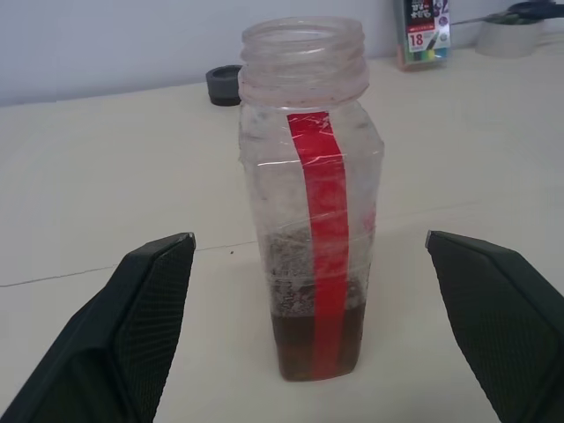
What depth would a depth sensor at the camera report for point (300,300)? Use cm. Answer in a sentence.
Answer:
It's about 12.9 centimetres away.
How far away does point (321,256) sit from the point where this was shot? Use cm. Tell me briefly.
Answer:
Roughly 11.6 centimetres.
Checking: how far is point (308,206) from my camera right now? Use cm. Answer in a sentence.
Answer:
It's about 10.4 centimetres away.
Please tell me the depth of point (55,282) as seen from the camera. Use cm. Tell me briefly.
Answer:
23.2 centimetres from the camera.
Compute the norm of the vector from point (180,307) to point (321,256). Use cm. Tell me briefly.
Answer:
Approximately 4.9 centimetres.
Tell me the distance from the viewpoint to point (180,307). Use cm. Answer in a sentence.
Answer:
Point (180,307) sits about 8.6 centimetres away.
